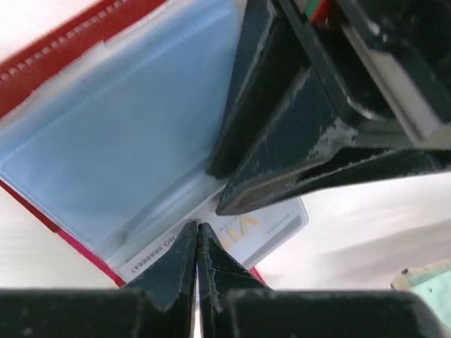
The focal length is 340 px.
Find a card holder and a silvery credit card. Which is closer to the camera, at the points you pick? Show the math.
Card holder: at (84, 122), depth ≈ 11.2 cm
Silvery credit card: at (251, 232), depth ≈ 16.5 cm
Compare the depths: 11.2 < 16.5
Closer: card holder
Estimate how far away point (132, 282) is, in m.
0.08
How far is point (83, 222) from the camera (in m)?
0.13
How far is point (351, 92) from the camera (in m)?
0.07
